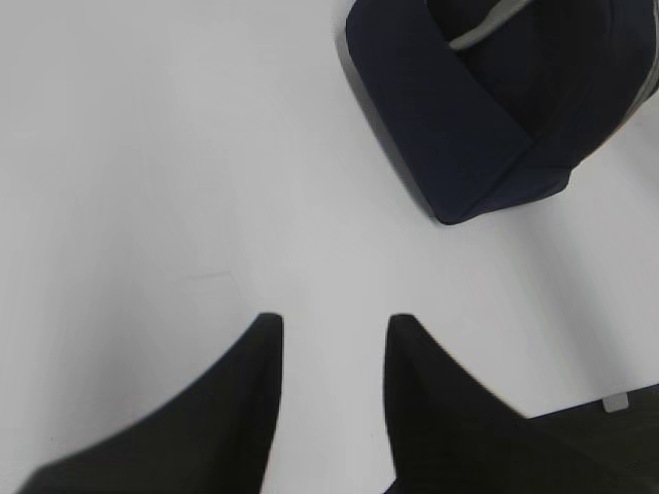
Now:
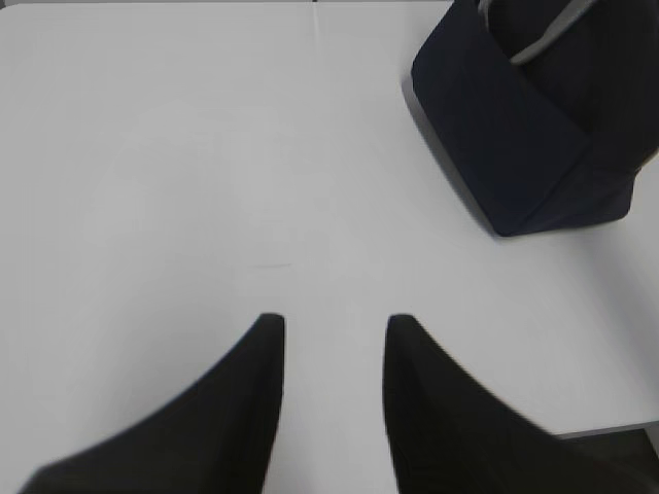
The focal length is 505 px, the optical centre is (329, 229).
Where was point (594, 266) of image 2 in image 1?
[532, 246]
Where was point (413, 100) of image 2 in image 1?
[348, 61]
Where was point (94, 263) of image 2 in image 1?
[9, 292]
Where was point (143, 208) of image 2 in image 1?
[57, 219]
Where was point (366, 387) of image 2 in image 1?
[313, 401]
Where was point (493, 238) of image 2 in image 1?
[435, 224]
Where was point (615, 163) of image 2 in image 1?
[554, 160]
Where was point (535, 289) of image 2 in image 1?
[476, 278]
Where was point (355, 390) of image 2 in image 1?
[303, 406]
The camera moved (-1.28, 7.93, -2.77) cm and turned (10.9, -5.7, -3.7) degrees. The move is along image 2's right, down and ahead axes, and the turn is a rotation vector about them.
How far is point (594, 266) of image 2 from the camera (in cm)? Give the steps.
In image 1: (532, 246)
Lens distortion: small
Without the rotation = (532, 246) rotated by (-10.9, 5.7, 3.7) degrees = (595, 363)
Disparity in y = 363 - 266 = 97 px
Pixels from centre = 363 - 229 = 134 px
Depth = (focal length · move down - pixels from centre · move ahead) / disparity = (505 · 7.93 - 134 · (-2.77)) / 97 = (4004.65 - (-371.18)) / 97 = 4375.83 / 97 = 45.1 cm
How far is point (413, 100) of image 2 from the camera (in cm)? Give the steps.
In image 1: (348, 61)
Lens distortion: small
Without the rotation = (348, 61) rotated by (-10.9, 5.7, 3.7) degrees = (404, 165)
Disparity in y = 165 - 100 = 65 px
Pixels from centre = 165 - 229 = -64 px
Depth = (focal length · move down - pixels from centre · move ahead) / disparity = (505 · 7.93 - (-64) · (-2.77)) / 65 = (4004.65 - 177.28) / 65 = 3827.37 / 65 = 58.9 cm
